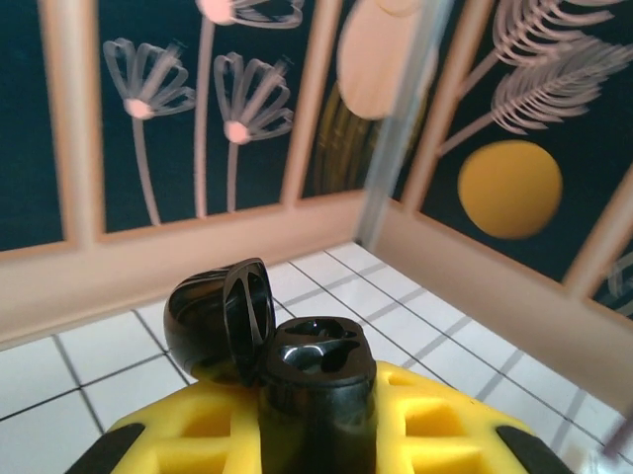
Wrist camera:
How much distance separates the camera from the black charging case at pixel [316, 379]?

63 mm

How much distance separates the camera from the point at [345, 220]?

895 mm

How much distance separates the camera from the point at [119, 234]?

528 mm

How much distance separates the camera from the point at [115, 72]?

435 mm

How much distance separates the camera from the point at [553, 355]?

702 mm

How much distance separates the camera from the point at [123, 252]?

545 mm

